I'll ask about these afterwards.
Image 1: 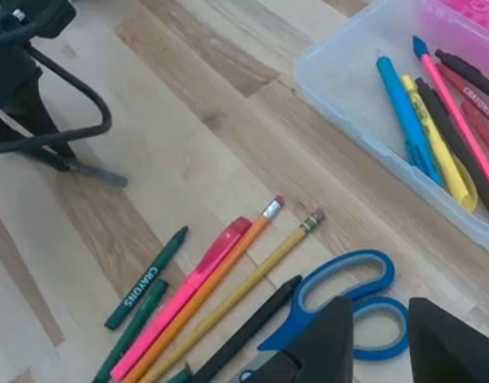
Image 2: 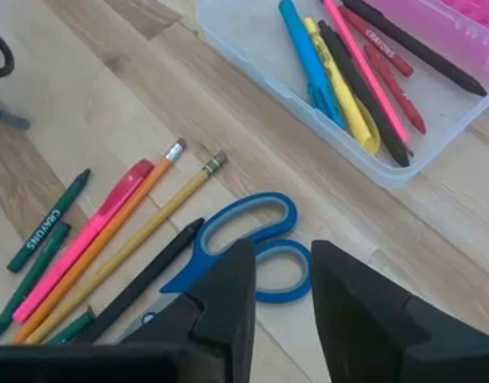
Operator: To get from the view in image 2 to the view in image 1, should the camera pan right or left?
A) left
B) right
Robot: A
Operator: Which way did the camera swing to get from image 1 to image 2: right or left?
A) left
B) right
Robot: B
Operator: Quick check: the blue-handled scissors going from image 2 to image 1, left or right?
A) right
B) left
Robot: A
